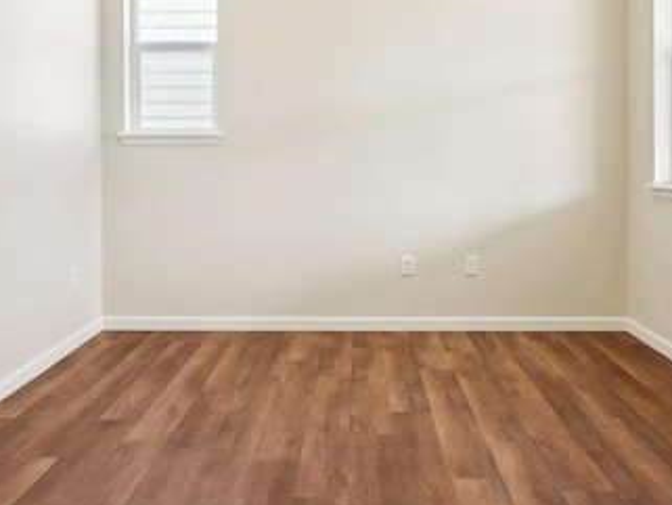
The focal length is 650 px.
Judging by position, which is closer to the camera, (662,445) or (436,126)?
(662,445)

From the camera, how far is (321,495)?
211 cm

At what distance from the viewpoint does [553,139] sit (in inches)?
156

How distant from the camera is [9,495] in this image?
2.15 meters

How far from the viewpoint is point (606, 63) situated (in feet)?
12.8

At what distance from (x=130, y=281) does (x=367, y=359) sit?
1.63 m

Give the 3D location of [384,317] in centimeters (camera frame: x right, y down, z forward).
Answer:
(31, 39, 414)

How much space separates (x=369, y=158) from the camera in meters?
4.02

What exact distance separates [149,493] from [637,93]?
3.36 metres

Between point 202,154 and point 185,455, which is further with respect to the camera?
point 202,154

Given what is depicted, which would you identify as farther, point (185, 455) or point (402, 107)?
point (402, 107)

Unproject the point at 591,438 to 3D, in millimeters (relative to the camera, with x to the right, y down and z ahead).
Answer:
(958, 686, 2503)

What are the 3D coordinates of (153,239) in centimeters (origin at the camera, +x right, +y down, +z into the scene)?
(-114, -9, 413)

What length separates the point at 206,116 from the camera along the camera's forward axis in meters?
4.09

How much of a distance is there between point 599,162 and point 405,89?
1.30m

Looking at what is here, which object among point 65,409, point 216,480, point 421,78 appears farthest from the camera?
point 421,78

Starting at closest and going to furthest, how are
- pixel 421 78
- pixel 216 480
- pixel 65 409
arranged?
pixel 216 480 → pixel 65 409 → pixel 421 78

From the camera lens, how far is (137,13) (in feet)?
13.3

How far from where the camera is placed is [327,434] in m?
2.58

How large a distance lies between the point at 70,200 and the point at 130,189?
50cm

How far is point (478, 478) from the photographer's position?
7.24 ft

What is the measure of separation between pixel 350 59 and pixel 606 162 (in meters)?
1.72

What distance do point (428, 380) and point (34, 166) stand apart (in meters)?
2.18
